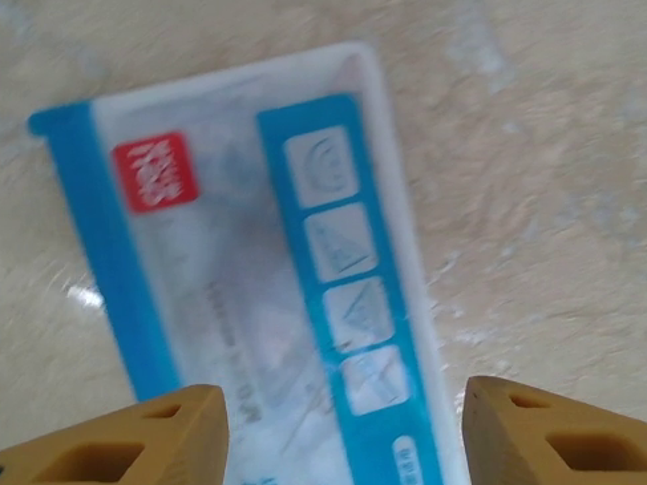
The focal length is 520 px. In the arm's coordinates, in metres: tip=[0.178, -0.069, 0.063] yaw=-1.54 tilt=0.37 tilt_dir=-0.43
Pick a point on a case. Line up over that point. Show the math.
Case: pixel (250, 285)
Where the gripper would land: (315, 319)
Gap right in the picture ≈ -0.018 m
Gap up in the picture ≈ 0.010 m
Picture right, in the arm's axes = (cos(yaw), sin(yaw)) = (cos(-1.54), sin(-1.54)) = (0.031, -1.000)
Picture up, in the arm's axes = (-sin(yaw), cos(yaw)) = (1.000, 0.031)
Move = gap right × picture right + gap up × picture up = -0.018 × (0.031, -1.000) + 0.010 × (1.000, 0.031) = (0.009, 0.018) m
New position = tip + move = (0.178, -0.069) + (0.009, 0.018) = (0.187, -0.051) m
Length of the move = √(0.009² + 0.018²) = 0.02012 m
Lined up to begin with (within 0.02 m)? 0.02012 ≥ 0.02, so no
